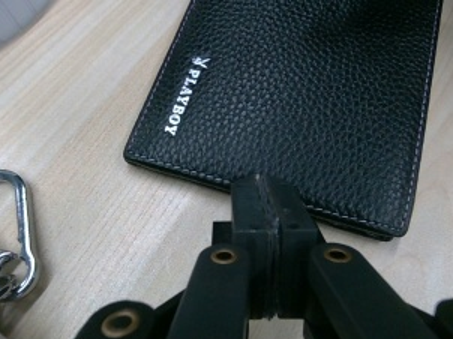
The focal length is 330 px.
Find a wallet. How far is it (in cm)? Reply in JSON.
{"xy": [288, 99], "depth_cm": 11.9}
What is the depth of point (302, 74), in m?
0.123
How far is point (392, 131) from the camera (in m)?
0.115
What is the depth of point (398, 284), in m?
0.106
